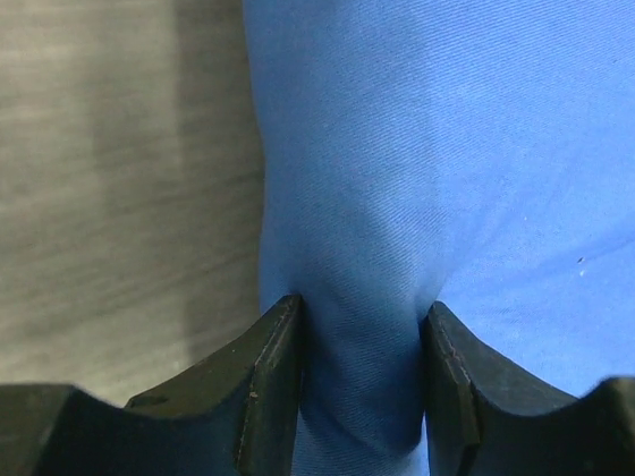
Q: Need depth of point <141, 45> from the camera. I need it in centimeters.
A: Approximately 14.7 centimeters
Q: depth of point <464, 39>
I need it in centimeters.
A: Approximately 12.4 centimeters
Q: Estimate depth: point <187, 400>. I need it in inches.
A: Approximately 2.9 inches
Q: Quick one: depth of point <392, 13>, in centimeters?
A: Approximately 11.5 centimeters
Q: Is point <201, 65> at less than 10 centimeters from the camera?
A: No
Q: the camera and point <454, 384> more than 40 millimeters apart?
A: Yes
